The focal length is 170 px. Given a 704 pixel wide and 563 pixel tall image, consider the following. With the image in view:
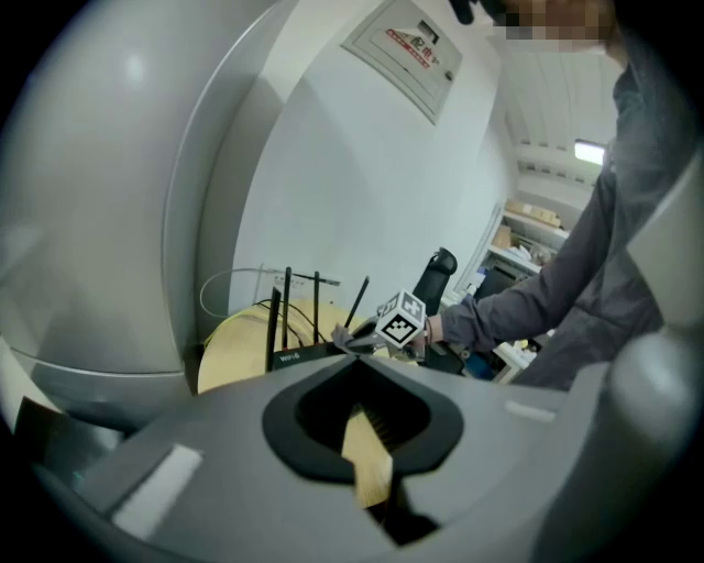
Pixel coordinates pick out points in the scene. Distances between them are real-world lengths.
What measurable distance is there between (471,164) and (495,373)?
2.021 meters

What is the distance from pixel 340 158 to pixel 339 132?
8.5cm

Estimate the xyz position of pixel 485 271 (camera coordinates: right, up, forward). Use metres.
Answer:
(1.428, 0.100, 1.521)

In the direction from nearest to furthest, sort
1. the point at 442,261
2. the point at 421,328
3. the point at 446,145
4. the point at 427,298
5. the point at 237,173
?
the point at 421,328
the point at 237,173
the point at 446,145
the point at 442,261
the point at 427,298

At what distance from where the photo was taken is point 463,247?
141.7 centimetres

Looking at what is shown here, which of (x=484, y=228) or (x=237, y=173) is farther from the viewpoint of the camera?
(x=484, y=228)

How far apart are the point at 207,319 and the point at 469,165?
1.560 m

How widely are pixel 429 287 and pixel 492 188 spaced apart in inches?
48.23

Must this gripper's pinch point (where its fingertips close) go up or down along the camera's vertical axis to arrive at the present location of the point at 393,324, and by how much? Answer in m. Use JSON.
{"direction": "down", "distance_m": 0.029}

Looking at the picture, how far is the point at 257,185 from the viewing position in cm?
40.2

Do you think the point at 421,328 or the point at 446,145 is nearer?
the point at 421,328

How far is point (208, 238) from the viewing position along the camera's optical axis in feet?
1.688

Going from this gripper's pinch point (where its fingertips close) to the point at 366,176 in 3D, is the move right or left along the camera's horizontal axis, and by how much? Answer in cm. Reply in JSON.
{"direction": "right", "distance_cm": 3.8}

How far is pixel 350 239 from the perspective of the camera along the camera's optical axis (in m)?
0.616

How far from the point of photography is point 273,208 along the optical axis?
1.484 ft

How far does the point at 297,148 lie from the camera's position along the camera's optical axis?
0.396 m

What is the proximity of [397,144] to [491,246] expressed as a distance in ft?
5.452

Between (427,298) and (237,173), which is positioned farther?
(427,298)

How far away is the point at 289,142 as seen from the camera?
0.378 metres

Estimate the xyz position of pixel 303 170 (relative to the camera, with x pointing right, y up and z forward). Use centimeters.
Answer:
(-15.2, 32.9, 43.5)

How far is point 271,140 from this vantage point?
0.354 metres

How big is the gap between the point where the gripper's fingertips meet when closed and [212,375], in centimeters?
32.1

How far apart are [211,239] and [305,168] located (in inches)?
17.31

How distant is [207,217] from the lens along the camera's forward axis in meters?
0.495

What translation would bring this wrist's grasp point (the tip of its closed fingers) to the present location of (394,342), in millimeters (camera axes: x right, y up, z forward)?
(72, -69, 198)

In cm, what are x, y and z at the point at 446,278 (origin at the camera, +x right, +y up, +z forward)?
(79.5, 1.3, 132.2)

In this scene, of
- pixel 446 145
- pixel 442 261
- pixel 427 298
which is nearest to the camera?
pixel 446 145
